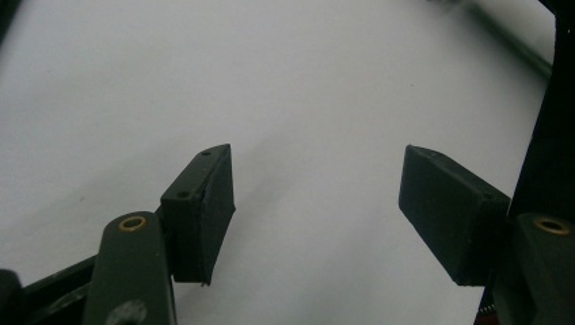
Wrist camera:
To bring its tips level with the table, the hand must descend 0.049 m.
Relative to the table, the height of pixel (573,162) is 0.000 m.
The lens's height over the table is 0.141 m.
